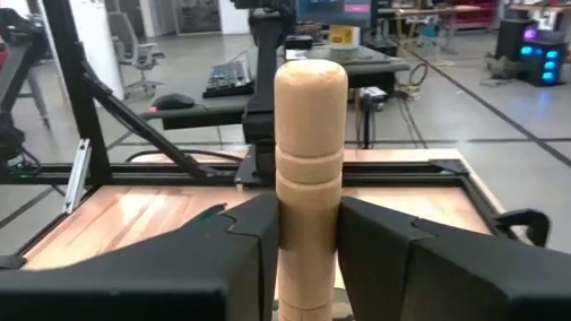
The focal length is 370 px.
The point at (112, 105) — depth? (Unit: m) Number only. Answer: 0.698
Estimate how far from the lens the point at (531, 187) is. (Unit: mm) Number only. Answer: 2252
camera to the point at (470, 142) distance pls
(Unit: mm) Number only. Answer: 2858
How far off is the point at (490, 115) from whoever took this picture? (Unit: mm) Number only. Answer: 3357
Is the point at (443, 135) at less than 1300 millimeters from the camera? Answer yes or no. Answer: no
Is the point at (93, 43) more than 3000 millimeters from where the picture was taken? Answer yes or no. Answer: yes
